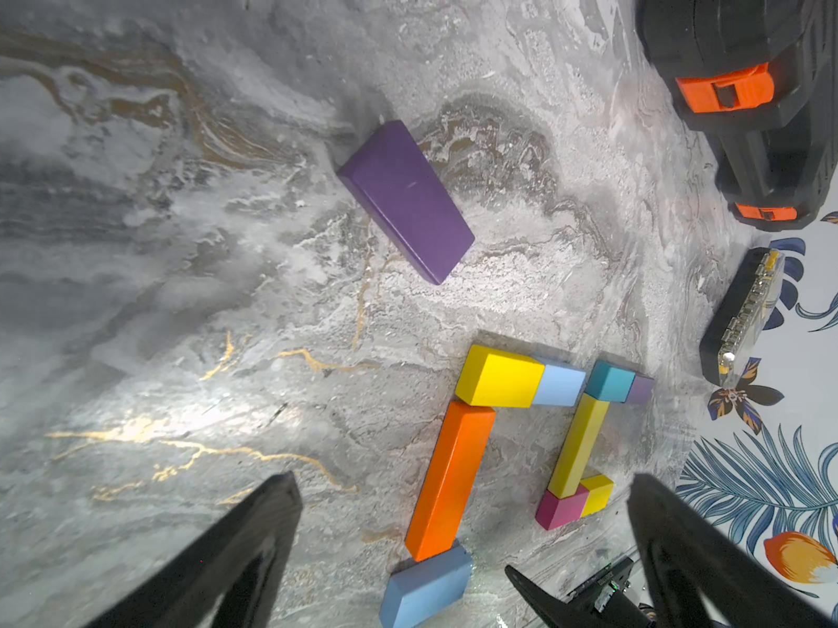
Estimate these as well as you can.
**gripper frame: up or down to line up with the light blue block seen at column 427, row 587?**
down

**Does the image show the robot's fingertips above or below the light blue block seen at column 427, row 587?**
Above.

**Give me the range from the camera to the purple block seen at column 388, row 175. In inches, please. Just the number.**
5.2

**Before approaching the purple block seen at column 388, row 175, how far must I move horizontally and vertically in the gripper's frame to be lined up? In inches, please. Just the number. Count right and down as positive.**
-1.1, -2.6

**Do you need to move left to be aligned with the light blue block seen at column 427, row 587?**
Yes.

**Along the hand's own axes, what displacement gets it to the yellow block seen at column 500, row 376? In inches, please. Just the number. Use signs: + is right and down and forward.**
0.9, 1.7, 4.0

